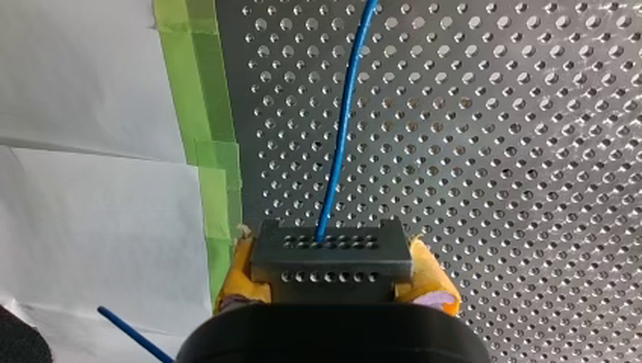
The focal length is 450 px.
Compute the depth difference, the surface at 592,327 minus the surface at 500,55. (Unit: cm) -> ~11.1cm.
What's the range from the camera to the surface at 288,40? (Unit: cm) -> ~35.6cm.
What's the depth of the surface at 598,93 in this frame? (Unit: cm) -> ~34.3cm.
